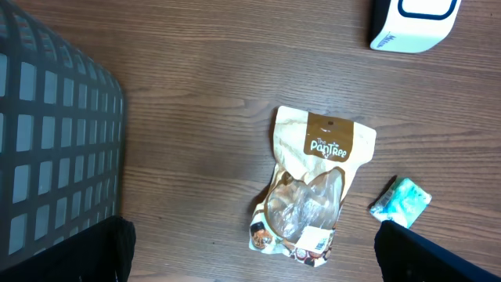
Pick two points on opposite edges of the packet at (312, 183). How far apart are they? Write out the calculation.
Real span ≈ 21.3 cm
Edges: (295, 259), (329, 116)
Span in pixels = √((329 - 295)² + (259 - 116)²) = 147 px
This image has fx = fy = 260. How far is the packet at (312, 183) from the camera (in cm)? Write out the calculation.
Depth = focal length · real span / span in pixels = 260 · 21.3 / 147 = 37.7 cm
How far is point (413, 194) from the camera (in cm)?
37.0
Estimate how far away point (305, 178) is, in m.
0.369
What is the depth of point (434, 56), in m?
0.396
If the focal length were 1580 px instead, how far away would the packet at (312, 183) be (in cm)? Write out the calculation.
Depth = focal length · real span / span in pixels = 1580 · 21.3 / 147 = 228.9 cm
